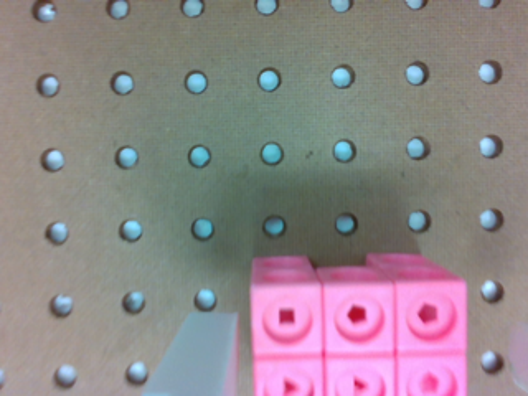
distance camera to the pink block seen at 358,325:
140 millimeters
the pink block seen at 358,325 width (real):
19 millimeters
